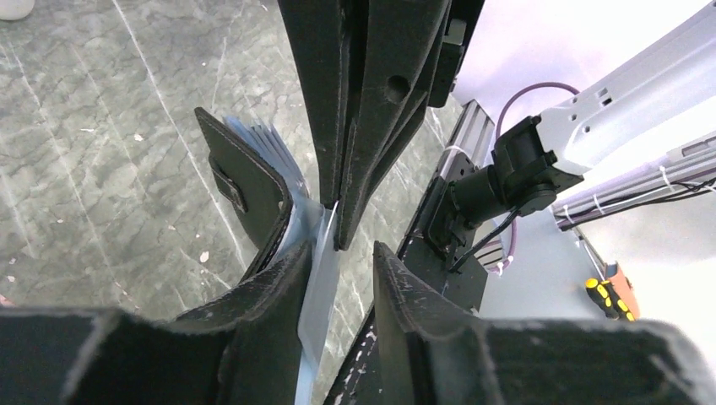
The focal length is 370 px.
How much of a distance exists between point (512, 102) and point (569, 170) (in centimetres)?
32.6

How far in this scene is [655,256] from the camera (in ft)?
2.820

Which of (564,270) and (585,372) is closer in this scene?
(585,372)

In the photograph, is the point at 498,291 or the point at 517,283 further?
the point at 517,283

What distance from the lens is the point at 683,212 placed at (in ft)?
2.627

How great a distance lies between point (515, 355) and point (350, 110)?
0.368 ft

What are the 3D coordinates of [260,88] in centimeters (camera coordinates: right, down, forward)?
(-9.2, -11.1, 34.5)

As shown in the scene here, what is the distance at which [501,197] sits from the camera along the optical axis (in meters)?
0.421

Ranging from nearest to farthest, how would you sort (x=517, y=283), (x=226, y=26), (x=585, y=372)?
(x=585, y=372)
(x=226, y=26)
(x=517, y=283)

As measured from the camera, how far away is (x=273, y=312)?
0.289 feet

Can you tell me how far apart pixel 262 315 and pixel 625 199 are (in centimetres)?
75.2

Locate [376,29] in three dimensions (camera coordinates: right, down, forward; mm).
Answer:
(6, -51, 107)

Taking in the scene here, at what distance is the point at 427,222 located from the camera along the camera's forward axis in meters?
0.426

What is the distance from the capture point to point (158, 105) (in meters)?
0.270

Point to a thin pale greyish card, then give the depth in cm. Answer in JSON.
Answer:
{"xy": [317, 287], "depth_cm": 14.6}

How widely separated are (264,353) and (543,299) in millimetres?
564

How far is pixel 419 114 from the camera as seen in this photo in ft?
0.577

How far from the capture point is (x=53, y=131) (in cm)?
21.9
